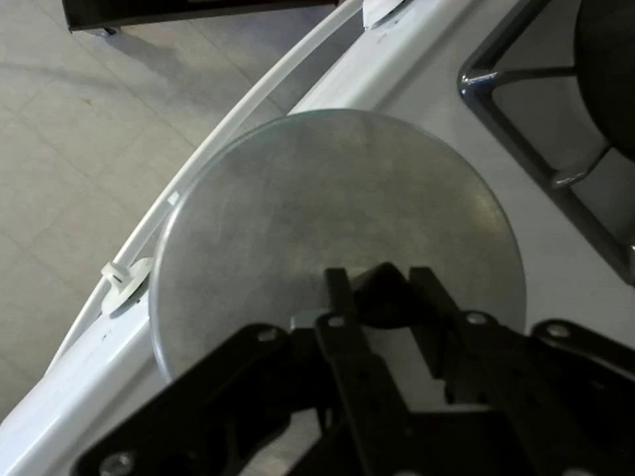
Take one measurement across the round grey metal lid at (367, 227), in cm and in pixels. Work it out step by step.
True span ~ 13.2 cm
Edges: (156, 256), (501, 209)
Apparent span = sqrt((501 - 156)**2 + (256 - 209)**2) = 348 px
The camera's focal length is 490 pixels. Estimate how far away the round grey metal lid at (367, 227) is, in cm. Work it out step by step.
Distance = focal length * true span / apparent span = 490 * 13.2 / 348 = 18.6 cm
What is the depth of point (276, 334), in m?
0.119
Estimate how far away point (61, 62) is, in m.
1.138
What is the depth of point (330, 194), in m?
0.180
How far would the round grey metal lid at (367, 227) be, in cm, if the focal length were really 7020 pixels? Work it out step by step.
Distance = focal length * true span / apparent span = 7020 * 13.2 / 348 = 266.3 cm
